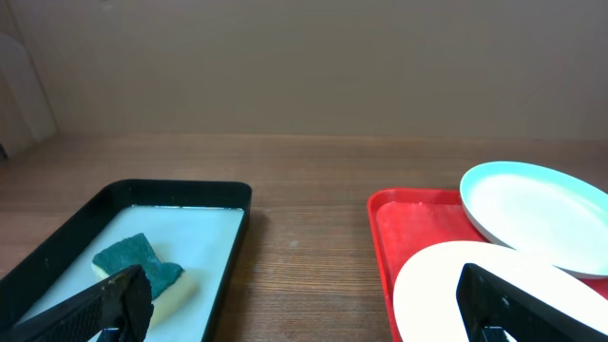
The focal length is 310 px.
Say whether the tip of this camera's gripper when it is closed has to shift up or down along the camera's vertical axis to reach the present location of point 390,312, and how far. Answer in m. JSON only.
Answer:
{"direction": "down", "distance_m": 0.091}

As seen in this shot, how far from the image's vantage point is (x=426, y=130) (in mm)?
603

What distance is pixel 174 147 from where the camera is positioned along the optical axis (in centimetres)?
56.8

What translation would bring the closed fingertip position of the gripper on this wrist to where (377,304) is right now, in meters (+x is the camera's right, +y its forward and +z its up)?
(0.068, 0.188, -0.088)

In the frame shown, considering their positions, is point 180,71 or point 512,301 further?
point 180,71

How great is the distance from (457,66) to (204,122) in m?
0.480

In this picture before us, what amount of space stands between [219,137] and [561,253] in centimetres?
54.8

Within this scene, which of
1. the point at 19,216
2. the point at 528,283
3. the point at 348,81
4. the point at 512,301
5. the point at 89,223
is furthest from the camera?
the point at 348,81

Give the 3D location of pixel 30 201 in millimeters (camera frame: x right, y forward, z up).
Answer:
(-377, 420, -41)

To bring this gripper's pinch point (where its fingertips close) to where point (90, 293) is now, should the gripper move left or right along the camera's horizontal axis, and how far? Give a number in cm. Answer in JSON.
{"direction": "left", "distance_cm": 5.0}

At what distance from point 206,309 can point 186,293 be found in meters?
0.025

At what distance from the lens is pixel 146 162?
517 millimetres

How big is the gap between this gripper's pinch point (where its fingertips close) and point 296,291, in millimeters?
215

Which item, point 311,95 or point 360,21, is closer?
point 360,21

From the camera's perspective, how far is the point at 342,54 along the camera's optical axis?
53.5 centimetres

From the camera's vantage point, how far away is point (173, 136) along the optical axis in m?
0.611

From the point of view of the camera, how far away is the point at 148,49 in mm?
546

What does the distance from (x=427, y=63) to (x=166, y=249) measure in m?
0.499

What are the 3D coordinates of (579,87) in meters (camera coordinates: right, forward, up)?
(0.493, 0.547, 0.151)

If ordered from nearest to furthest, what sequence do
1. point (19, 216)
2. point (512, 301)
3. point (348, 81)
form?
point (512, 301), point (19, 216), point (348, 81)

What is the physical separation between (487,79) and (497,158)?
14.2 cm

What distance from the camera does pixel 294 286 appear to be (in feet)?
0.985

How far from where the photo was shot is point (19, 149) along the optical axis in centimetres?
55.6

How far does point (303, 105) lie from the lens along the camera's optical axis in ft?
1.925

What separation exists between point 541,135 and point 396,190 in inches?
15.73

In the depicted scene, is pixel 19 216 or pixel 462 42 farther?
pixel 462 42

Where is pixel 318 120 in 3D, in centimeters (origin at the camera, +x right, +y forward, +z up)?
(2.7, 60.0, 10.1)
